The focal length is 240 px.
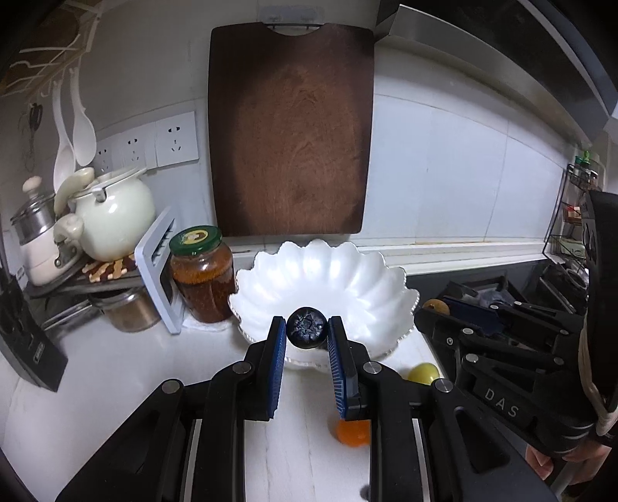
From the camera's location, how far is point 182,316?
0.37m

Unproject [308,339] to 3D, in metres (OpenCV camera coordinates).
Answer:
(0.001, 0.039, 0.116)

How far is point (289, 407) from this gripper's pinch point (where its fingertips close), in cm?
19.6

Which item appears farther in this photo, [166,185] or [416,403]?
[166,185]

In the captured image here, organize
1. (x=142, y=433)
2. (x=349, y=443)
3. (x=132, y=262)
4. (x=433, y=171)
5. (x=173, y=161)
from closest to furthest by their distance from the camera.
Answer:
(x=142, y=433)
(x=349, y=443)
(x=132, y=262)
(x=173, y=161)
(x=433, y=171)

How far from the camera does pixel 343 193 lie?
15.82 inches

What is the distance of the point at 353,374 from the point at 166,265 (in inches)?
13.84

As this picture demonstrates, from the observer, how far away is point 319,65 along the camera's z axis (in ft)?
0.91

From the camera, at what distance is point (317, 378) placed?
0.29m

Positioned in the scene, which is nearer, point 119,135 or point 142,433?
point 142,433

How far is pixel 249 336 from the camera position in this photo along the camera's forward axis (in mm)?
272

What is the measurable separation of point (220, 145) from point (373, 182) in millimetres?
287

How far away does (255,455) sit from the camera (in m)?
0.20

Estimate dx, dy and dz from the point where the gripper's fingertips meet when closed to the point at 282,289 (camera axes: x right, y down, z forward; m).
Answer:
(-0.043, 0.015, 0.295)

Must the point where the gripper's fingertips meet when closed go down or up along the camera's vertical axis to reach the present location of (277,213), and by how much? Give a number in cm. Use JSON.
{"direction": "up", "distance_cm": 12.1}

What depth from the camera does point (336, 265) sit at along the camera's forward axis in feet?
1.53

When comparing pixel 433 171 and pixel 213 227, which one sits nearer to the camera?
pixel 213 227

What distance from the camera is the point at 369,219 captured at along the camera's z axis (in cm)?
47.3

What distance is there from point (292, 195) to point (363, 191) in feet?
0.41

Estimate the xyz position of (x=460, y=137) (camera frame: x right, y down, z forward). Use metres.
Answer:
(0.331, -0.269, 0.381)

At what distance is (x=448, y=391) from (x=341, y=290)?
38.3 centimetres

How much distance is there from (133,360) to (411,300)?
458 mm

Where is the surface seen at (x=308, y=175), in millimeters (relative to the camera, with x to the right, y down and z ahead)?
(4, -146, 381)

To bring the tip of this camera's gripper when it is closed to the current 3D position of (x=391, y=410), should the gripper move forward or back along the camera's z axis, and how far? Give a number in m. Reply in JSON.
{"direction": "back", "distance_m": 0.073}

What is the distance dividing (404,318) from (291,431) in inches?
8.84

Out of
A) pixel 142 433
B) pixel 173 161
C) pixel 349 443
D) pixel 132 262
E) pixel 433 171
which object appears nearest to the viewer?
pixel 142 433

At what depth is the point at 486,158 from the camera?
40.6 cm
